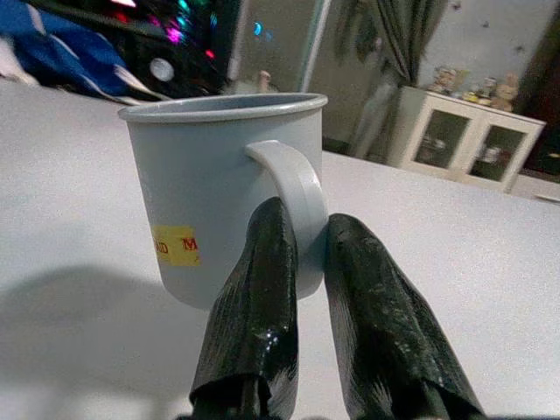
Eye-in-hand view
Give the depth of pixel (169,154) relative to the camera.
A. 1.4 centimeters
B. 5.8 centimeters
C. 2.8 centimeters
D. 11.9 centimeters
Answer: D
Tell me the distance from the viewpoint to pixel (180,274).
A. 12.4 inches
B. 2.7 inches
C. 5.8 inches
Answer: C
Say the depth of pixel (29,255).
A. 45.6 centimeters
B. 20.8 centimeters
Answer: B
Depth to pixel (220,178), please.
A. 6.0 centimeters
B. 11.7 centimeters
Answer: B
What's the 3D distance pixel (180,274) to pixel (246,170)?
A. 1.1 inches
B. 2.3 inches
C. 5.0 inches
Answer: B
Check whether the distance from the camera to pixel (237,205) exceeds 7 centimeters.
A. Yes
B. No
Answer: A
